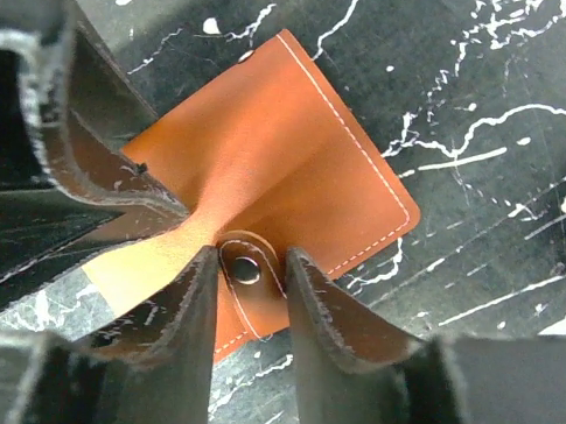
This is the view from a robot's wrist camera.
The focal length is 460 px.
(1) Depth estimate for point <544, 40>, please. No need to be exact.
Solution: Approximately 15 centimetres
(2) is point <484, 296> closer than 30 centimetres to the camera
(Y/N)
Solution: Y
(3) Estimate how far from the lens point <361, 43> is. No need to be exact.
Solution: Approximately 15 centimetres
(4) From the camera's point of view, is point <144, 40> more than 32 centimetres away? (Y/N)
Solution: N
(5) I want to know how far point <161, 25> is from the camera. No need to be exact.
Solution: Approximately 16 centimetres
(6) Checking: how far is point <286, 217> from my camera right now? No need to be exact.
Solution: Approximately 15 centimetres
